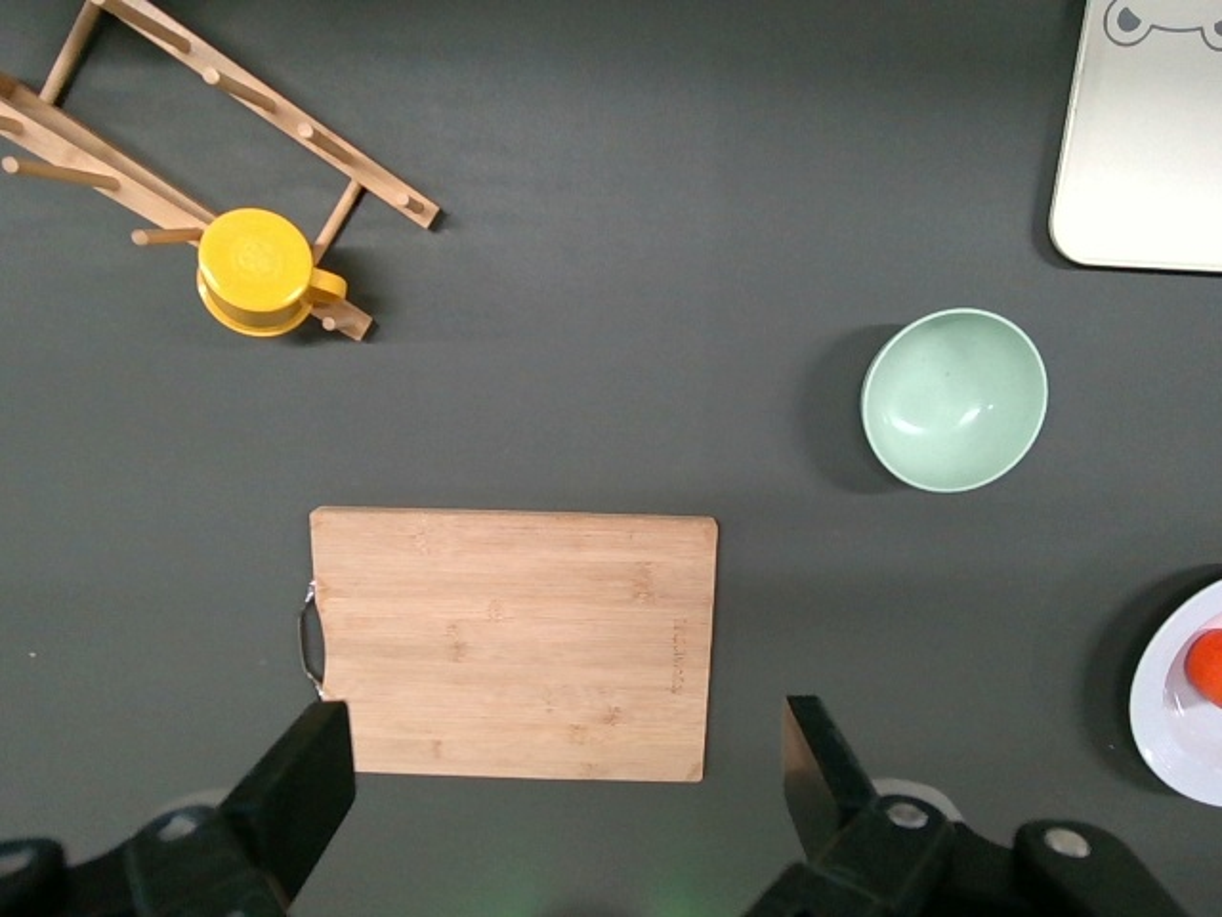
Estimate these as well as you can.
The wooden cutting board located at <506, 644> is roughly 32.4 centimeters across.
